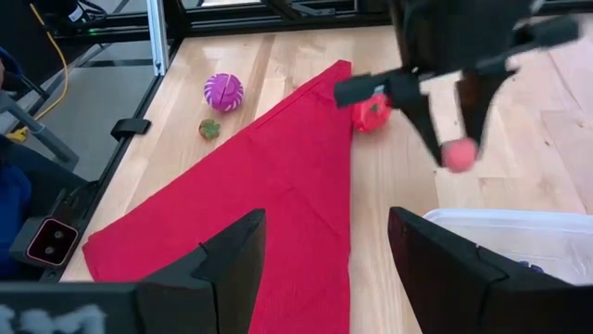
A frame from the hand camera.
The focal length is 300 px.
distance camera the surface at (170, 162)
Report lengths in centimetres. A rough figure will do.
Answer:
41 centimeters
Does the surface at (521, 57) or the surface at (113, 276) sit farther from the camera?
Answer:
The surface at (521, 57)
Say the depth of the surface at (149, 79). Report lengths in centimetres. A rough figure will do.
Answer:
53 centimeters
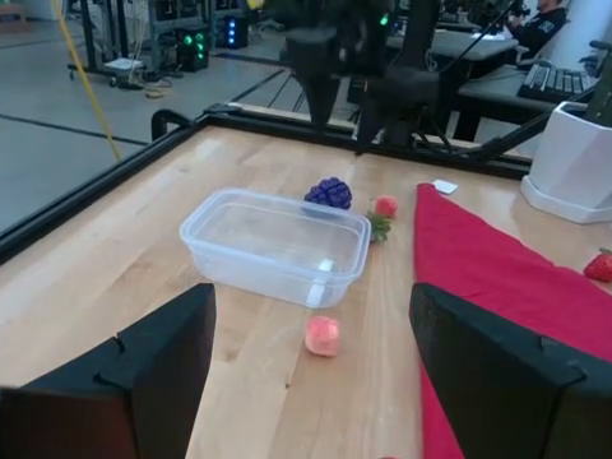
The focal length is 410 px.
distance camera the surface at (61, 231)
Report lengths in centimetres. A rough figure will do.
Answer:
43 centimeters
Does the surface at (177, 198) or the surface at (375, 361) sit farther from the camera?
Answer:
The surface at (177, 198)
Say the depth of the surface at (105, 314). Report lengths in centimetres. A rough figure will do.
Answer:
34 centimeters
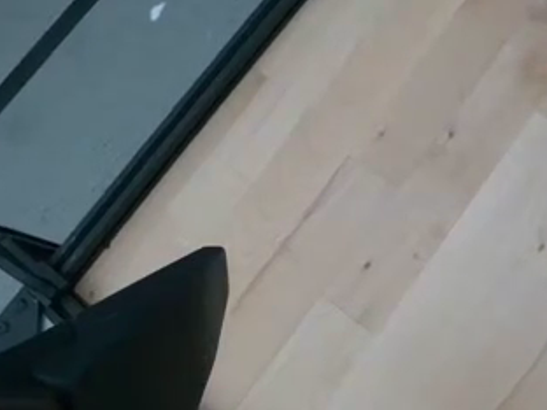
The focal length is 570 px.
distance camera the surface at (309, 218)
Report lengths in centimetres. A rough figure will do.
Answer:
42 centimeters
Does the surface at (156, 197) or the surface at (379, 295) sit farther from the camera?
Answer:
The surface at (156, 197)
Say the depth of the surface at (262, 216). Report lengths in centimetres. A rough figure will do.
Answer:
43 centimeters
